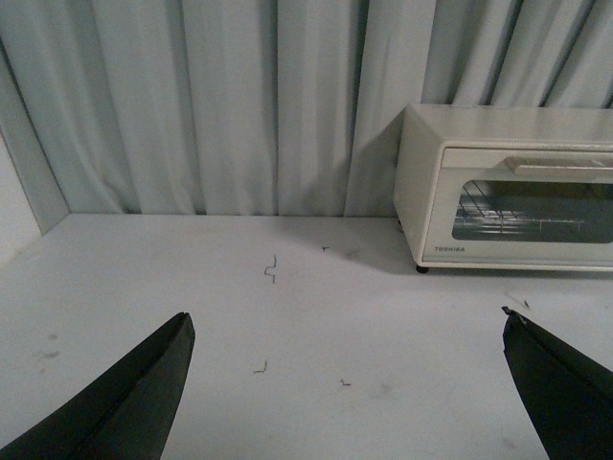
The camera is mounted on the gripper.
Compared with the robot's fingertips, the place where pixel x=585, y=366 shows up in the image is lower.
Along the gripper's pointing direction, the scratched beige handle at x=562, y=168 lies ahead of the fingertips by 325 millimeters.
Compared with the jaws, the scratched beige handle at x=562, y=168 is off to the right.
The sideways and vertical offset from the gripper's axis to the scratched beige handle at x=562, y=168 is 277 millimeters to the right and 76 millimeters down.
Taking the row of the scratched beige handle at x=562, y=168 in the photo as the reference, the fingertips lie below it.
